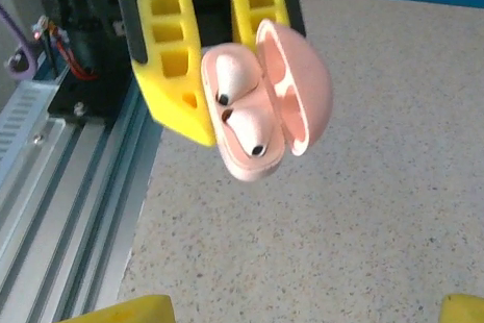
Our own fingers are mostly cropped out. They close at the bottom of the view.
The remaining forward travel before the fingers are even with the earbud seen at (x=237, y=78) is 2.6 inches.
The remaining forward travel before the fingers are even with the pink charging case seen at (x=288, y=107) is 2.5 inches.
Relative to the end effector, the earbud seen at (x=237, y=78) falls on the left.
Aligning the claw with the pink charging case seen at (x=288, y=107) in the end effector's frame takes 0.2 inches to the left and 1.1 inches up.
